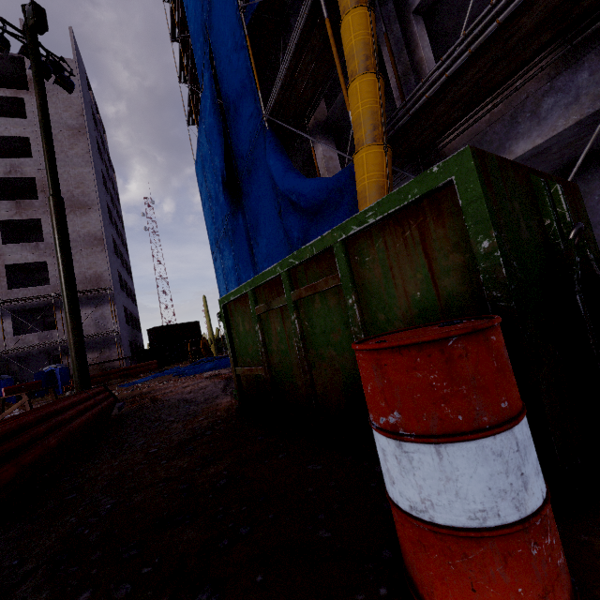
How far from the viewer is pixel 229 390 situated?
6.86 m

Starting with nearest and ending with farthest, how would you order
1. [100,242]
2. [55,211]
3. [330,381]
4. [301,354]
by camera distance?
1. [330,381]
2. [301,354]
3. [55,211]
4. [100,242]

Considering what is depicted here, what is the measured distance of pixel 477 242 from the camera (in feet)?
4.70

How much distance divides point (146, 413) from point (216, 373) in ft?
17.7

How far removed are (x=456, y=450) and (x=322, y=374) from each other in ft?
5.89

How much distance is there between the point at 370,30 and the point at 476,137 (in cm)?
292

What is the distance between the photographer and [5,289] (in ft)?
83.1

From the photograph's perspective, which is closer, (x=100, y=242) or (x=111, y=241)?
(x=100, y=242)

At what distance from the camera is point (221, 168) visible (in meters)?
14.1

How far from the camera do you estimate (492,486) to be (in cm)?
89

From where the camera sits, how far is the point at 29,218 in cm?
2680

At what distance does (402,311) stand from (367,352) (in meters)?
0.93

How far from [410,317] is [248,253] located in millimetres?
12751

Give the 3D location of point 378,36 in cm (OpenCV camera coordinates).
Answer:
(186, -626, 711)

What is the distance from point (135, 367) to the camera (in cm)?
2589

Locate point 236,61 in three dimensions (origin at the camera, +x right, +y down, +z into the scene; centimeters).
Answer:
(-237, -893, 1123)

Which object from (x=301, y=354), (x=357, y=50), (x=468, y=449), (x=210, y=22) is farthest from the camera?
(x=210, y=22)

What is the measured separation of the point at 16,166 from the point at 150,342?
21812mm

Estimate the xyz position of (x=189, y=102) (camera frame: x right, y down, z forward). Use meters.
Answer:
(-8.59, -15.40, 23.41)

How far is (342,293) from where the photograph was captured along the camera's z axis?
2.33 meters

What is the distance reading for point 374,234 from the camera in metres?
2.01

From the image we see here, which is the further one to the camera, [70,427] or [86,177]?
[86,177]

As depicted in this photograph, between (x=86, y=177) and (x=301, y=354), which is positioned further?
(x=86, y=177)
